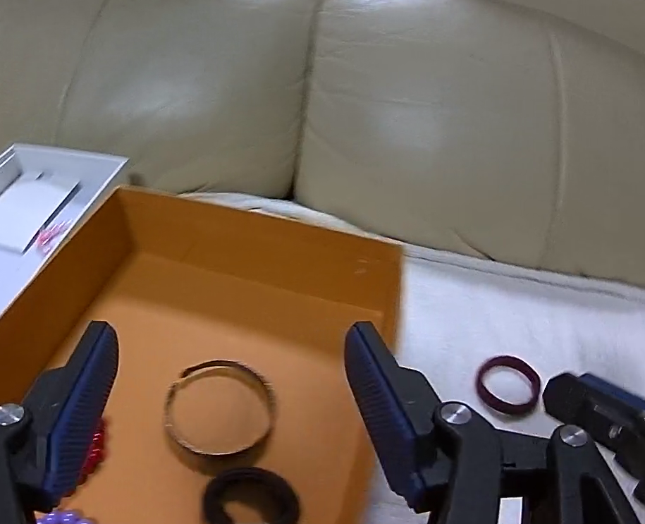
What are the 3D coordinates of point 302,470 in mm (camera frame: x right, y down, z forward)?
(-6, 112, 215)

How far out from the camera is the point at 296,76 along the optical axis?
15.94 inches

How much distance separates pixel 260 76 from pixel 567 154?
31.2cm

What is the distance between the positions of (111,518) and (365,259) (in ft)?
0.694

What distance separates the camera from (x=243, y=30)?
1.284 feet

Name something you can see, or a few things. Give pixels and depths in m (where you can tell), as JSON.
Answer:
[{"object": "open orange cardboard box", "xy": [230, 254], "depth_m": 0.298}, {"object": "thin gold metal bangle", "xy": [220, 412]}, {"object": "black fabric hair tie", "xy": [251, 503]}]

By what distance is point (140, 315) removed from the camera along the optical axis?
27.2 centimetres

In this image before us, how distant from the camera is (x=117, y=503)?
0.181 m

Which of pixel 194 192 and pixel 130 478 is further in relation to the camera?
pixel 194 192

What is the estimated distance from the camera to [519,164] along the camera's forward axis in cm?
36.6

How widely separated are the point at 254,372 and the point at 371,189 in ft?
0.706

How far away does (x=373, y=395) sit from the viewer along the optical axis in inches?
3.99

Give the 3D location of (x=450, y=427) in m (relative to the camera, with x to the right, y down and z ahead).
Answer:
(0.027, 0.033, 0.081)

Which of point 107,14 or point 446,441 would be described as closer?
point 446,441

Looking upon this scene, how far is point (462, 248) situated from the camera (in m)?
0.389

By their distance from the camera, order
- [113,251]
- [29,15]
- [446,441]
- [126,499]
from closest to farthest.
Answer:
1. [446,441]
2. [126,499]
3. [113,251]
4. [29,15]

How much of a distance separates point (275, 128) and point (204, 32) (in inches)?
4.99

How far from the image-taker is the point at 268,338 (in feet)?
0.904
